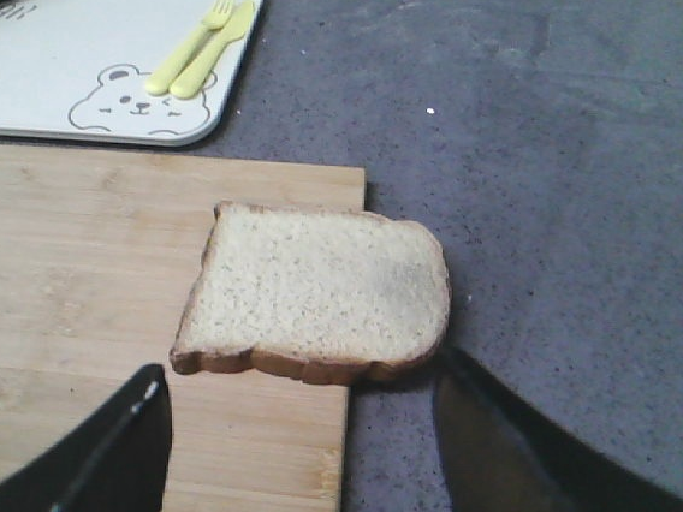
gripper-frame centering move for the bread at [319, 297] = right 0.008 meters, down 0.067 meters
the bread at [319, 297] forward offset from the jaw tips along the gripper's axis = 0.183 meters
